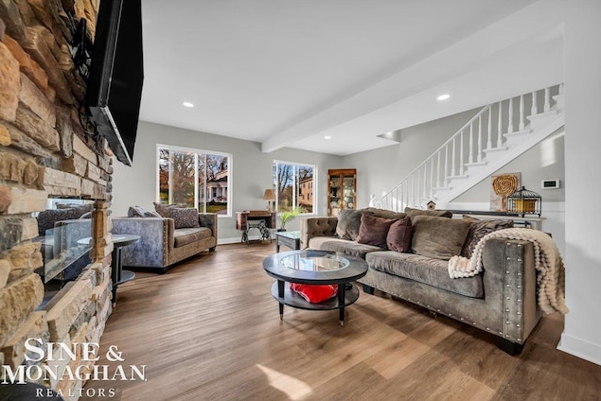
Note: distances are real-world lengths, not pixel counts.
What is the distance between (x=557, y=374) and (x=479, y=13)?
2.58 meters

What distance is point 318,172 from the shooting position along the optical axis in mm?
6988

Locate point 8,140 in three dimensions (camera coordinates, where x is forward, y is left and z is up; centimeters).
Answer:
(61, 75, 15)

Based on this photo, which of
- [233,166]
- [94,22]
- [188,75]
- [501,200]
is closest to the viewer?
[94,22]

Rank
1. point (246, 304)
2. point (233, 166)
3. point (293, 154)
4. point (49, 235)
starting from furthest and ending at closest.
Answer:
point (293, 154), point (233, 166), point (246, 304), point (49, 235)

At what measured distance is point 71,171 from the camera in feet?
3.47

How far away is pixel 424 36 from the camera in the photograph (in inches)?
85.6

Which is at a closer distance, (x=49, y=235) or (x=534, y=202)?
(x=49, y=235)

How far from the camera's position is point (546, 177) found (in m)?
3.32

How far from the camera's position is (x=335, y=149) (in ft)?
21.7

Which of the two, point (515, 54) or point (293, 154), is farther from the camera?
point (293, 154)

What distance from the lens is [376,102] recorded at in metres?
3.01

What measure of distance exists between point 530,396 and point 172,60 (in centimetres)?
383

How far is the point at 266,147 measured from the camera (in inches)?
224

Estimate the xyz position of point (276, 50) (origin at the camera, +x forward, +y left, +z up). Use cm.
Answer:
(238, 24, 149)

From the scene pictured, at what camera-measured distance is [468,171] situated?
4082 millimetres

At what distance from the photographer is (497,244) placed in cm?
168

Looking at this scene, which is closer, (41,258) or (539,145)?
(41,258)

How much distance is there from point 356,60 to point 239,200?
157 inches

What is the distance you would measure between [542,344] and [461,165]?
10.2ft

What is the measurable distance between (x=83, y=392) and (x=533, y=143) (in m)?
5.15

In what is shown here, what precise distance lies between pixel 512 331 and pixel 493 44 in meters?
2.24

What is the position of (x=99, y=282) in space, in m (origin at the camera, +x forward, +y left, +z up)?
(1.59, 1.34, -0.54)
